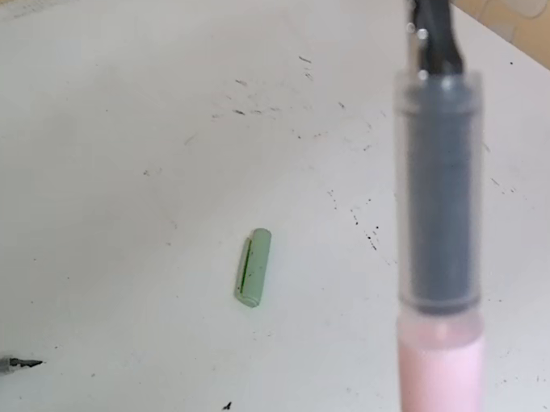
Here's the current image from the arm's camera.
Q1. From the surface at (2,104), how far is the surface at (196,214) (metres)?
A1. I get 0.173 metres.

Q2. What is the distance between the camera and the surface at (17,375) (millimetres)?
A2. The depth is 358 millimetres.

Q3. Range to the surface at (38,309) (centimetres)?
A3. Looks like 38.5 centimetres.

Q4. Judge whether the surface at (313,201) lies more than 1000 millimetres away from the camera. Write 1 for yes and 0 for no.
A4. 0

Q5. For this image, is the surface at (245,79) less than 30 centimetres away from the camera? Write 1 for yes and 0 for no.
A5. 0

